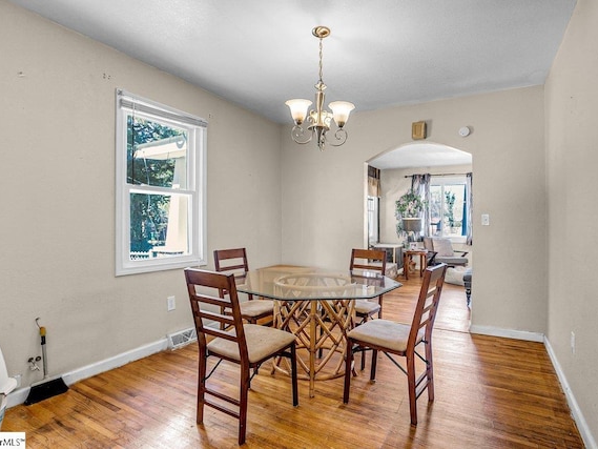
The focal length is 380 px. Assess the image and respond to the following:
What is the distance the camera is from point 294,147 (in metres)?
5.02

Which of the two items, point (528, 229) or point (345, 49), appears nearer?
point (345, 49)

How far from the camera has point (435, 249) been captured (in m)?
7.27

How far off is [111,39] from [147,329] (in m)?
2.32

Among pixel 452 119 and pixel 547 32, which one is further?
pixel 452 119

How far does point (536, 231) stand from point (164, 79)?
12.2 ft

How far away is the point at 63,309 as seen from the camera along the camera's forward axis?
274 centimetres

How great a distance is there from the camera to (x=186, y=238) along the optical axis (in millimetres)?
3773

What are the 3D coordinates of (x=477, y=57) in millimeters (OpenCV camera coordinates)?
(1451, -1356, 3034)

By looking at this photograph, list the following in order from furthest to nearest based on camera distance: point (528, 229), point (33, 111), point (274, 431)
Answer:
point (528, 229), point (33, 111), point (274, 431)

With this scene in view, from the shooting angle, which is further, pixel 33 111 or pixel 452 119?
pixel 452 119

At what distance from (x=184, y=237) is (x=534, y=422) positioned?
10.3 ft

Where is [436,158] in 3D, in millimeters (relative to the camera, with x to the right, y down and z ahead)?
(2631, -1264, 7159)

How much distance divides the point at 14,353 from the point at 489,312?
396 cm

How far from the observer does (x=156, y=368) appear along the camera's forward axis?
3.03 m

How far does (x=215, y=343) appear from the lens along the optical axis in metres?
2.31

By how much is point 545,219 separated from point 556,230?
0.56 metres

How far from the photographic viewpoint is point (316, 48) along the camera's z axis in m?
2.92

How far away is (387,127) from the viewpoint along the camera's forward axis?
14.2 ft

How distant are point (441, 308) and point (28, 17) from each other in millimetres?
4932

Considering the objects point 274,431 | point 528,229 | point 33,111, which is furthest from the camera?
point 528,229

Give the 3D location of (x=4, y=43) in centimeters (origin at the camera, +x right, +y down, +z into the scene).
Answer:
(-185, -114, 245)

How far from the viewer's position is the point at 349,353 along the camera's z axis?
2.41 m
